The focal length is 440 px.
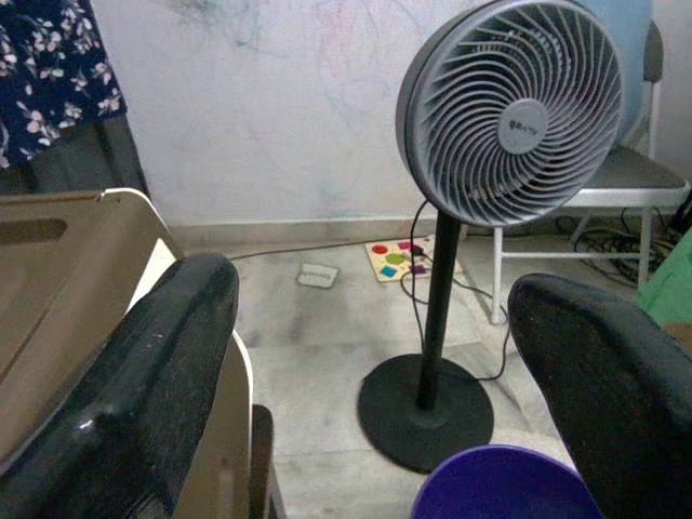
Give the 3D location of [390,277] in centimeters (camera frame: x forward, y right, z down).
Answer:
(131.5, 12.3, 5.6)

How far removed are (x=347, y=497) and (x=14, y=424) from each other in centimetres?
77.2

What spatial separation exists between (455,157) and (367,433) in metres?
0.625

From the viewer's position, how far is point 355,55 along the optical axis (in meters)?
1.173

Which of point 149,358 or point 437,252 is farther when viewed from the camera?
point 437,252

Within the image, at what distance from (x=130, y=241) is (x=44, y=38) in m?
0.798

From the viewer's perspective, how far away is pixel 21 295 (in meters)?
0.233

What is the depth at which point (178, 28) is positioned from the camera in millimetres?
1108

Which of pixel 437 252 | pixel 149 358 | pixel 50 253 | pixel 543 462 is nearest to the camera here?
pixel 149 358

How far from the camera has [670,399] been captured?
0.188 ft

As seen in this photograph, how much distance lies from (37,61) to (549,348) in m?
1.023

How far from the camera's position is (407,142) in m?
0.491

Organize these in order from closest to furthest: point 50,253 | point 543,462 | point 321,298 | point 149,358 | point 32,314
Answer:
1. point 149,358
2. point 32,314
3. point 50,253
4. point 543,462
5. point 321,298

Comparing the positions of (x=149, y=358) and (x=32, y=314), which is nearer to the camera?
(x=149, y=358)

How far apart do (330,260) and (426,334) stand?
0.599 m

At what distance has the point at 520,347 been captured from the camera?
0.326 ft

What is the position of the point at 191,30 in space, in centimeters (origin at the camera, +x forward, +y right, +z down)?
(111.3, -40.2, -58.1)

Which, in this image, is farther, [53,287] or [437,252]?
[437,252]

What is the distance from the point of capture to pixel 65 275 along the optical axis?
9.04 inches

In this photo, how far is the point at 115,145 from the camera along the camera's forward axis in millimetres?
1161

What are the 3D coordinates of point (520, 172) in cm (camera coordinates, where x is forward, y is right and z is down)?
(52.1, 20.4, -10.2)

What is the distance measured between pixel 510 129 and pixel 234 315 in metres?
0.466

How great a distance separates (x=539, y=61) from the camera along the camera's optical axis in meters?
0.465
